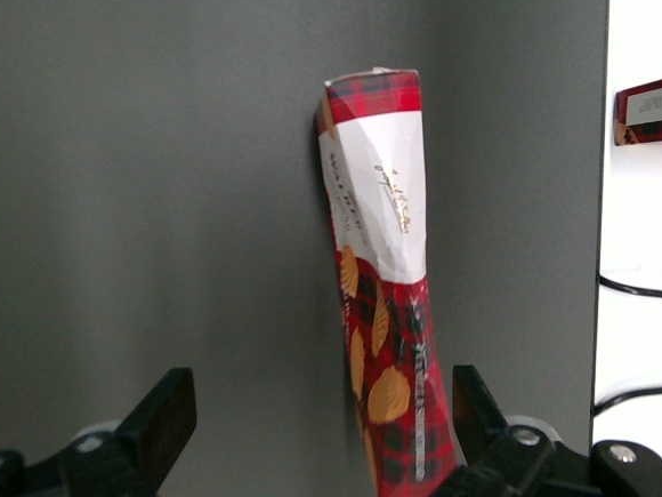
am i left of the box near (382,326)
Yes.
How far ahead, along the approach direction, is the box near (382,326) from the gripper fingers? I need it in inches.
2.4 inches.
